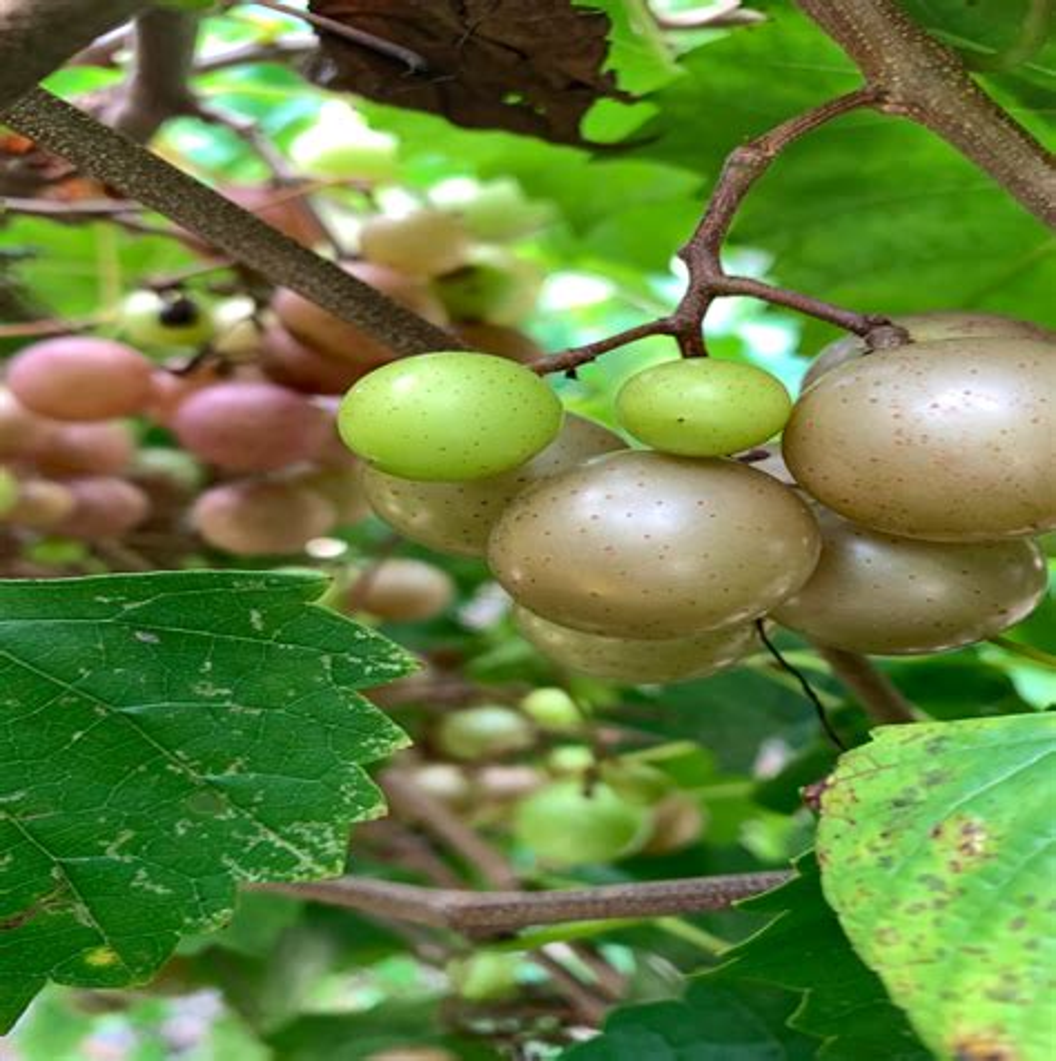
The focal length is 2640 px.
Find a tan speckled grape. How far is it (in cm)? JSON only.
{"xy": [653, 544], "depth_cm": 21.4}
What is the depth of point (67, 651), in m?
0.231
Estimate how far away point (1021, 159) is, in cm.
22.0
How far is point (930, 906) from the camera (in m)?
0.188
